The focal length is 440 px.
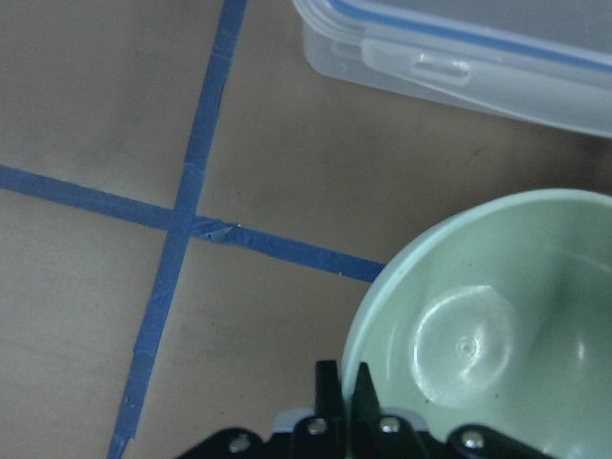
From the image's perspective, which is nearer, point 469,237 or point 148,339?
point 469,237

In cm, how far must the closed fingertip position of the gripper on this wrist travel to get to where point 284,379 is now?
5.6

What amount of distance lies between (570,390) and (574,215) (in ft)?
0.274

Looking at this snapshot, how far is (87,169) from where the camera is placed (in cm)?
20.2

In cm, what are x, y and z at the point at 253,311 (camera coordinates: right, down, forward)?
(-2.5, 3.8, 20.7)

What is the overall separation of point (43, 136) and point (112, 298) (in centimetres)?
8.0

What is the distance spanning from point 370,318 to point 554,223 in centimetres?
7.6

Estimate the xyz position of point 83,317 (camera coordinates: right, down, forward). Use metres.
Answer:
(-0.103, 0.041, 0.205)

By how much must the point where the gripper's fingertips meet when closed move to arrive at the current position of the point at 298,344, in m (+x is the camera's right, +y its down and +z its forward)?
(-0.016, -0.004, 0.049)

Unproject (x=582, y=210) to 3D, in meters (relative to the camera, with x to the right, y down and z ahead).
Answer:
(0.093, -0.006, 0.150)

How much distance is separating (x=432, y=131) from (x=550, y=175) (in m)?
0.060

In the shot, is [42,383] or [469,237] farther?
[42,383]

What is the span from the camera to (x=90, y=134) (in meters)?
0.201

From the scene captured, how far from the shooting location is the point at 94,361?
0.674 feet

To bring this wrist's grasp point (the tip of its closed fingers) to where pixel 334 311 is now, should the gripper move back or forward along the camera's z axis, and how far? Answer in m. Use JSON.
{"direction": "forward", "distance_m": 0.049}

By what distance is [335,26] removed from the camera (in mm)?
133

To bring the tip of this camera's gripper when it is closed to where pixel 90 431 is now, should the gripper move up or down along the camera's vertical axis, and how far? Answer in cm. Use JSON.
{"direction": "down", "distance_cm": 3.7}

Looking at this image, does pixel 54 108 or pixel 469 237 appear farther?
pixel 54 108

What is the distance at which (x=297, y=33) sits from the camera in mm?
203

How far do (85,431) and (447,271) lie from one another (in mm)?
181

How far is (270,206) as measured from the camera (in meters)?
0.206

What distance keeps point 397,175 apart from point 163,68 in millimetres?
117

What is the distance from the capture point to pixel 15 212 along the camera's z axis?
20.1 cm

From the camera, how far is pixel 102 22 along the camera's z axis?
200 mm

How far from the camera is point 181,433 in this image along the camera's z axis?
0.684 ft
